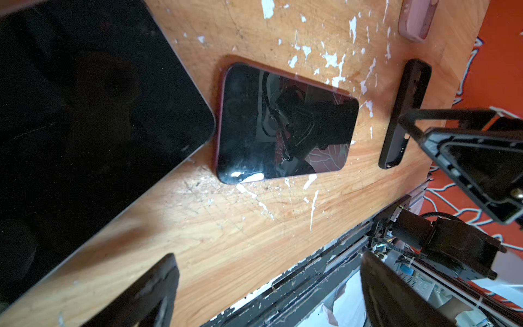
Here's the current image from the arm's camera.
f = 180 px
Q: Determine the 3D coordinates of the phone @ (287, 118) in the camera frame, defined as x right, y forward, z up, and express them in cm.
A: (1.7, 13.8, 2.7)
